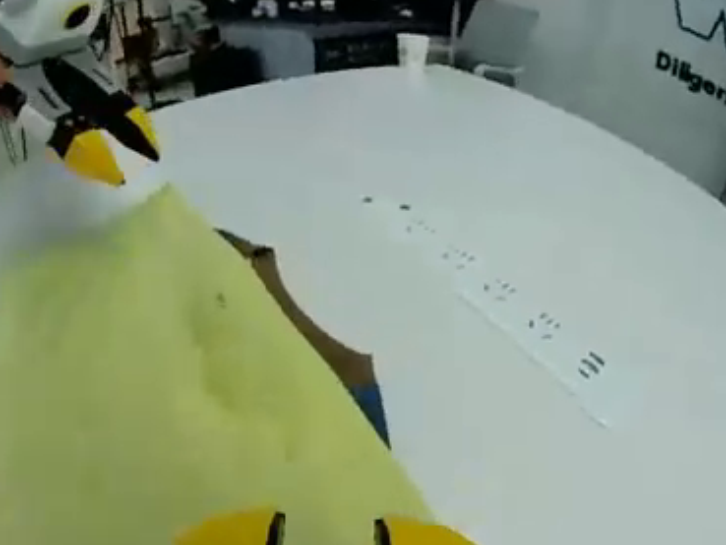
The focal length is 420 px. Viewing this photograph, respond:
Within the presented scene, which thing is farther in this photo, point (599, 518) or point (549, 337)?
point (549, 337)

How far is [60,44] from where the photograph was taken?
0.693ft

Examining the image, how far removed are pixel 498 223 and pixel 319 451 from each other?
25.9 cm

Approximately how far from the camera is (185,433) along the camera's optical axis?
0.183 metres

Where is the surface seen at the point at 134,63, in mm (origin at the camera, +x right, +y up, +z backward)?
(-2194, 2196, -3361)

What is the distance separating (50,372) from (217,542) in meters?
0.204

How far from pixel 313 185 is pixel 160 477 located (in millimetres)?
291

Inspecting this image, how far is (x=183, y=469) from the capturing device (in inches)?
6.61

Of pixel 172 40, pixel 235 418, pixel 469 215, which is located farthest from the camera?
pixel 172 40

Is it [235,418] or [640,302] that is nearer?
[235,418]

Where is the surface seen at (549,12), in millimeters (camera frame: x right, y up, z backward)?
(1048, 1450, -1799)

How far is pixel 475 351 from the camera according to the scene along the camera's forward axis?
0.241m

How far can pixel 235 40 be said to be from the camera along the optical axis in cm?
241.7

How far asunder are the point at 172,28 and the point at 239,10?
184.6 centimetres

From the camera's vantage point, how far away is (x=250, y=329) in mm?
239

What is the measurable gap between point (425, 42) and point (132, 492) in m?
0.933

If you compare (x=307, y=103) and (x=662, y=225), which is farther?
(x=307, y=103)

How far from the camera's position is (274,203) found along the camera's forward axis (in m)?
0.361

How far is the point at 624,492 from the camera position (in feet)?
0.556

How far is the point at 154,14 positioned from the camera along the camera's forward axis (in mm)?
3052

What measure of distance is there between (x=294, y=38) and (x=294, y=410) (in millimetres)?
2267

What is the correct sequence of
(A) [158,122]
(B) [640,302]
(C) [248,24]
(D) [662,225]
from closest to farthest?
(B) [640,302] < (D) [662,225] < (A) [158,122] < (C) [248,24]

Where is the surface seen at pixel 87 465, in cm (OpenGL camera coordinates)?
(-13.9, -9.5, -16.1)
